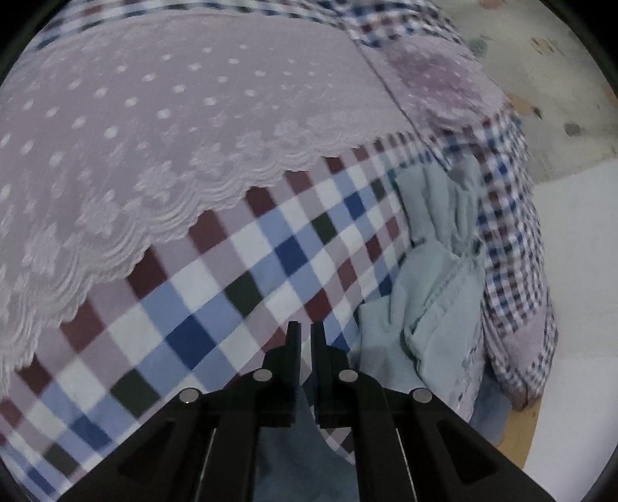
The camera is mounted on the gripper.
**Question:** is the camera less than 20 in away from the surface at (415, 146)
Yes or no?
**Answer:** Yes

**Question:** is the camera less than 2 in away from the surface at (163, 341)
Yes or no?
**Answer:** No

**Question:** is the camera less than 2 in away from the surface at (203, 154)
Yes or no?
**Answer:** No

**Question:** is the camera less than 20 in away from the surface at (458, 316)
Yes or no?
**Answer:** Yes

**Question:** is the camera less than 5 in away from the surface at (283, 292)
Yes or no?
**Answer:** No

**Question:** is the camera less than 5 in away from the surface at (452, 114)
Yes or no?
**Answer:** No

